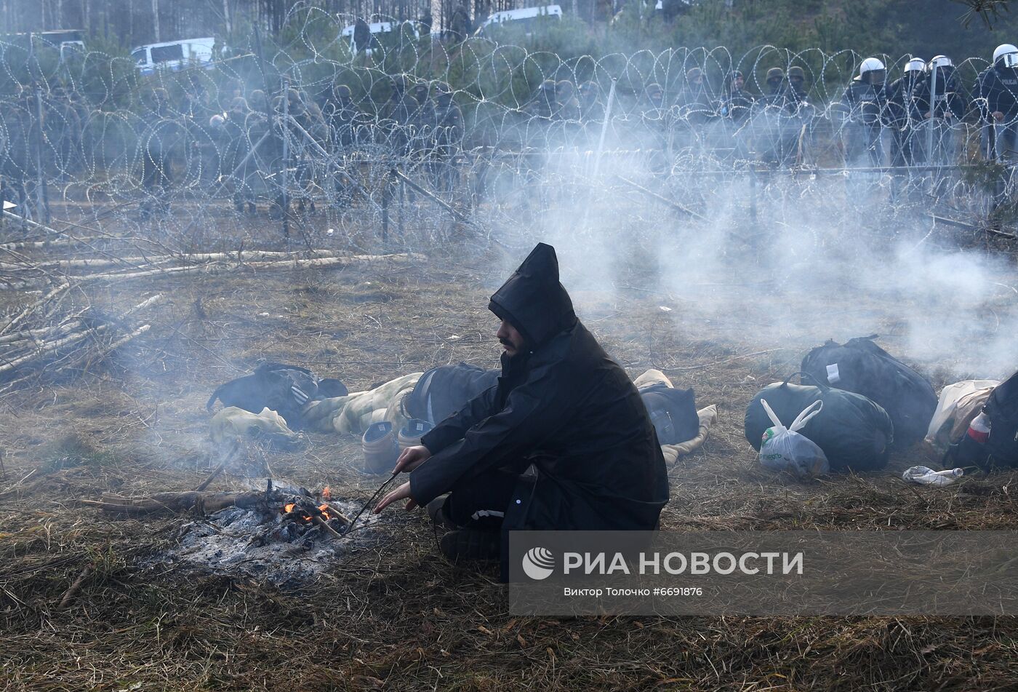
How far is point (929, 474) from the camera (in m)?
3.977
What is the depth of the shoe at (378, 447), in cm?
437.1
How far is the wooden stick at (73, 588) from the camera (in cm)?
300.8
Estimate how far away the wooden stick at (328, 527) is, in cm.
335.4
